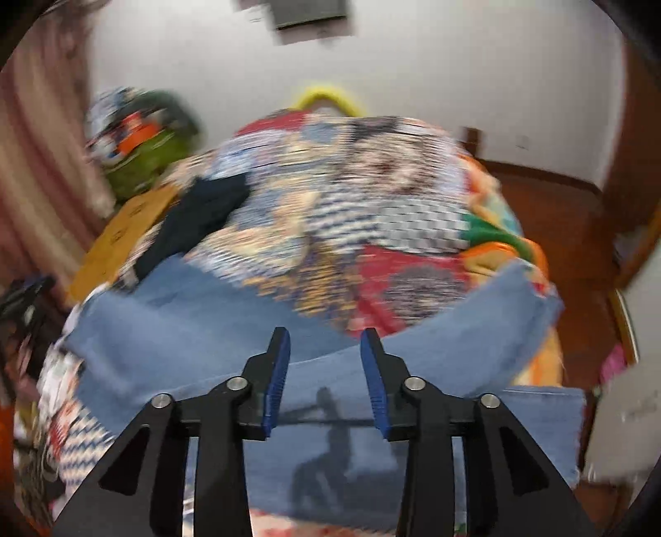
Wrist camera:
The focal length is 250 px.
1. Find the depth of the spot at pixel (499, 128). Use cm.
About 109.5 centimetres from the camera.
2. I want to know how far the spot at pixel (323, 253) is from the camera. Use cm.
Depth: 33.9 centimetres.
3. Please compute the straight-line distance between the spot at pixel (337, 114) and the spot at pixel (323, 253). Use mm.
I'd say 1284 millimetres.
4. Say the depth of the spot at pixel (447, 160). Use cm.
40.9 centimetres or so.
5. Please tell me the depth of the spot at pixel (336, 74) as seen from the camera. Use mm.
1071 millimetres or so.
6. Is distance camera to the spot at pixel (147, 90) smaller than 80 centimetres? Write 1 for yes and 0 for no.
0
